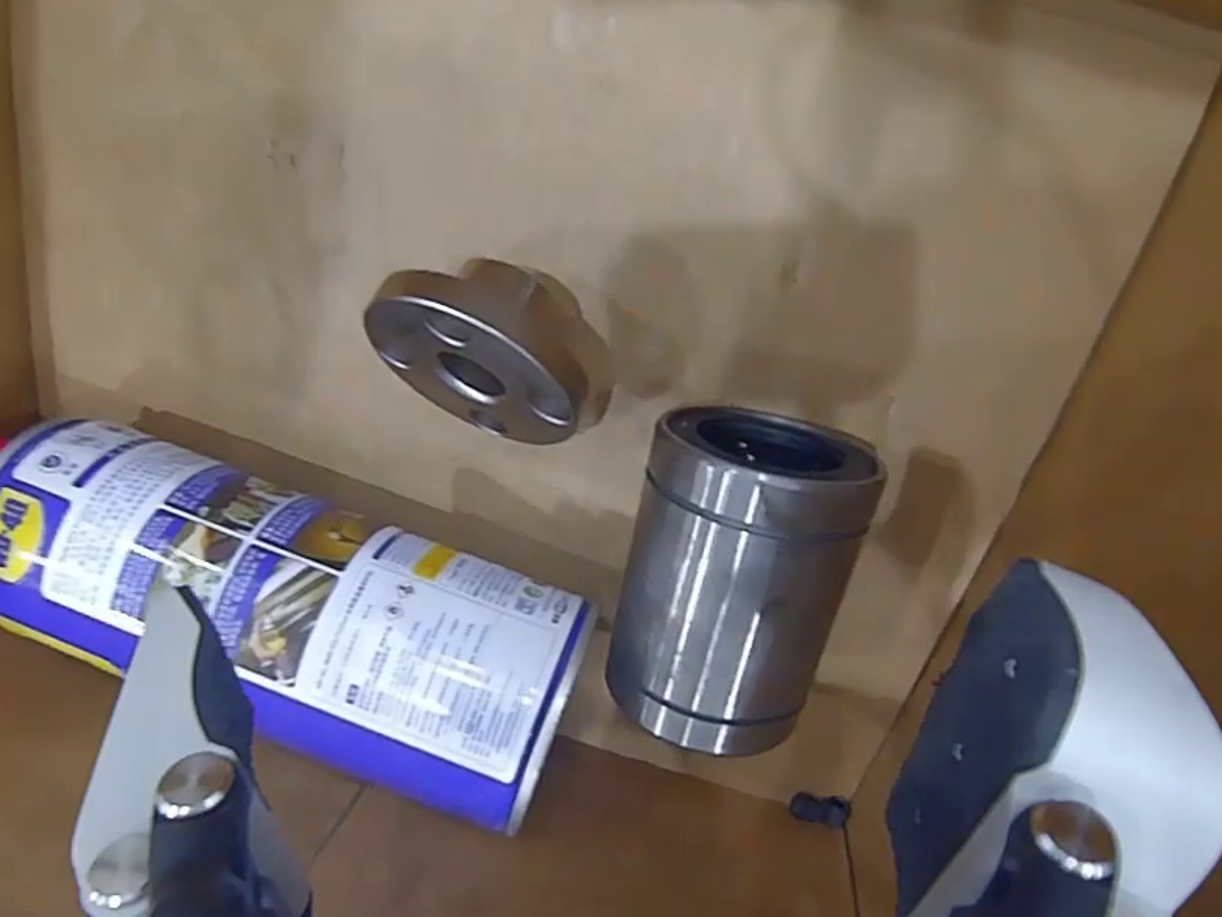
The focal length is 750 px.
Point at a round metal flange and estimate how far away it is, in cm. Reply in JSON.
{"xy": [483, 352], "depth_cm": 16.6}
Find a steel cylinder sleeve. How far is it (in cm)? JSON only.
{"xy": [735, 578], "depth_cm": 15.7}
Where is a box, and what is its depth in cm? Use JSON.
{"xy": [623, 120], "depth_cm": 16.8}
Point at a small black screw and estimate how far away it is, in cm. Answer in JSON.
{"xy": [814, 811], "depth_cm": 23.5}
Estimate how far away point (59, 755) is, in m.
0.194
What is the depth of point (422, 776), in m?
0.177
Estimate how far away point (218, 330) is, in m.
0.211
